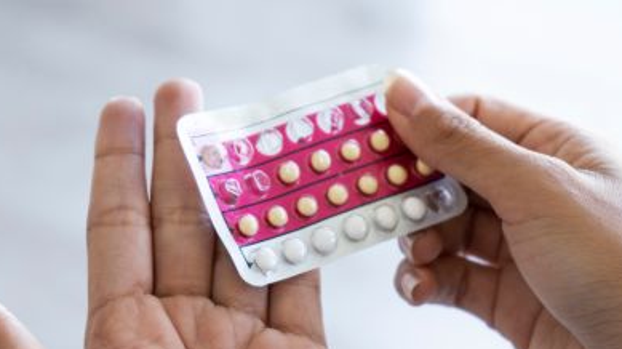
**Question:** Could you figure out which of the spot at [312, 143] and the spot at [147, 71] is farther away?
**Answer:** The spot at [147, 71]

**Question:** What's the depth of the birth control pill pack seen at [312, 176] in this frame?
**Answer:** Roughly 51.3 cm

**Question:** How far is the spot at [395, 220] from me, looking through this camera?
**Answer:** Roughly 51.1 cm

